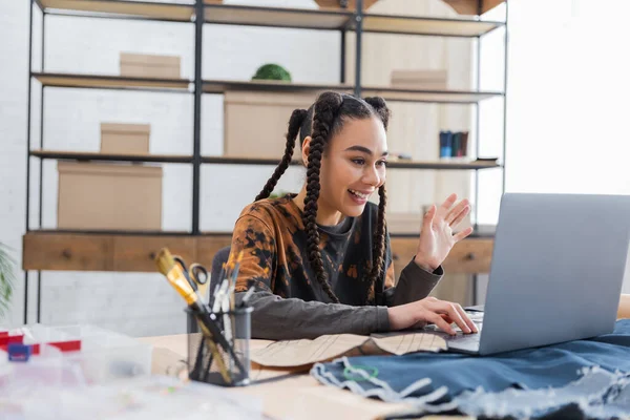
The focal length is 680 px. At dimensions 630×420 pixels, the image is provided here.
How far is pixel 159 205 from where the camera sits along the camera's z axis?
3.16 m

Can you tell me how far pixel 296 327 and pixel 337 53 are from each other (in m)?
3.22

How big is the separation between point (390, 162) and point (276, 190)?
691mm

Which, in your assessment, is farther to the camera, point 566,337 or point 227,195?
point 227,195

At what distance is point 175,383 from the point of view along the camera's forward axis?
2.16 ft

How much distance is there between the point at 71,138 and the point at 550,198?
10.6 ft

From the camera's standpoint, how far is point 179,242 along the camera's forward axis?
3096mm

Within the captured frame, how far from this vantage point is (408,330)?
1.14m

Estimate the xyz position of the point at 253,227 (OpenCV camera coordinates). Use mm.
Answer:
(-124, 35, 1379)

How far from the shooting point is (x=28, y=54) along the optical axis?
131 inches

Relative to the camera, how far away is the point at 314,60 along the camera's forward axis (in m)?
4.09

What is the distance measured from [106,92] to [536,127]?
2302 millimetres

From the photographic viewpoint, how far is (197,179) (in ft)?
10.5

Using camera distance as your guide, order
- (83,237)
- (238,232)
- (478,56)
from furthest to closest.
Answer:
1. (478,56)
2. (83,237)
3. (238,232)

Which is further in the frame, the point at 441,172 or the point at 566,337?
the point at 441,172

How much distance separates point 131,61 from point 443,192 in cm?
187

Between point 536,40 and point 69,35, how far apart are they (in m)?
2.47

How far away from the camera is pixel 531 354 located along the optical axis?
947 millimetres

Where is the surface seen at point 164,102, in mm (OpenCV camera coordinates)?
(-852, -609, 3850)

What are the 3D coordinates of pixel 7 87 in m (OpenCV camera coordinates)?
(-1.59, -0.63, 3.53)

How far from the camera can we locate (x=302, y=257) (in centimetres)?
150

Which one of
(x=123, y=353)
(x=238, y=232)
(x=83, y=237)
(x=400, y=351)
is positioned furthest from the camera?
(x=83, y=237)

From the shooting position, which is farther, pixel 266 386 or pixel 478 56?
pixel 478 56
